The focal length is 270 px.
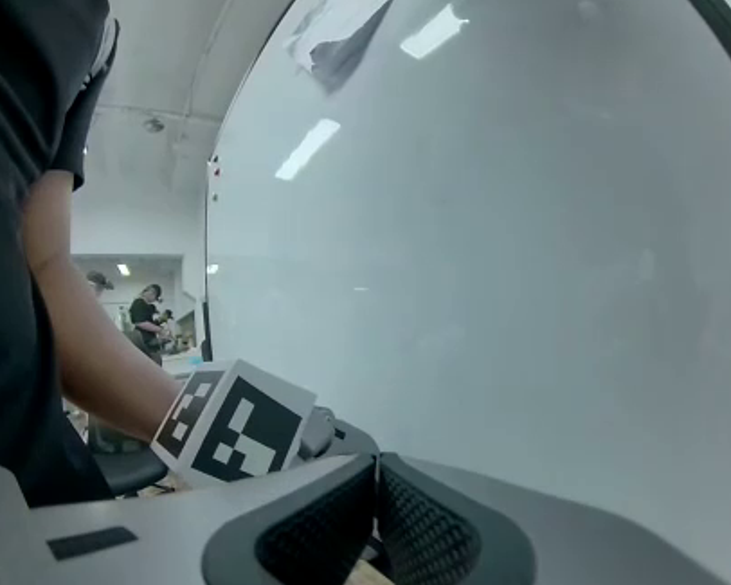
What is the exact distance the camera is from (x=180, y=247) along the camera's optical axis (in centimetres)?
331.5

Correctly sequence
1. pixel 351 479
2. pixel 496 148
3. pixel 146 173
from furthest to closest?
pixel 146 173
pixel 496 148
pixel 351 479

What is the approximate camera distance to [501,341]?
0.499 feet

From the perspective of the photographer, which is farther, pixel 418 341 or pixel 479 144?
pixel 418 341

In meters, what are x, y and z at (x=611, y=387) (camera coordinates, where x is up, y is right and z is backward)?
(-0.045, 0.124, -0.102)

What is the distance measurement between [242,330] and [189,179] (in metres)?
3.634

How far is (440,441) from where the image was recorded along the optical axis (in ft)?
0.603

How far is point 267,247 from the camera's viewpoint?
0.442m

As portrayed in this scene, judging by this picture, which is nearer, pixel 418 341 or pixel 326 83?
pixel 418 341

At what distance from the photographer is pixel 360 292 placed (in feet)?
0.835

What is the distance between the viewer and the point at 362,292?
252 mm

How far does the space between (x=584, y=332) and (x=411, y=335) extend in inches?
4.76

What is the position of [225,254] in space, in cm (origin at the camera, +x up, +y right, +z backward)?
(10.5, -36.8, -68.9)

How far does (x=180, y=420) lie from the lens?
125mm

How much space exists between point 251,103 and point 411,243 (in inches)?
23.89

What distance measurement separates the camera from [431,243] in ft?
0.632

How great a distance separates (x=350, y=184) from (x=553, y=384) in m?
0.241

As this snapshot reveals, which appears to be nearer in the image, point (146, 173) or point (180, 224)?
point (146, 173)

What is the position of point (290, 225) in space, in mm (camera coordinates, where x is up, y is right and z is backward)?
(92, -102, -369)

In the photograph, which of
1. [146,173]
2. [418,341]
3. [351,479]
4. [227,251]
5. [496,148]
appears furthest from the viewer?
[146,173]

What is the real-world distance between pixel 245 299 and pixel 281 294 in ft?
0.658

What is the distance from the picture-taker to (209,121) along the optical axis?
2300 millimetres

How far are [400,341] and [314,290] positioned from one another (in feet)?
0.474
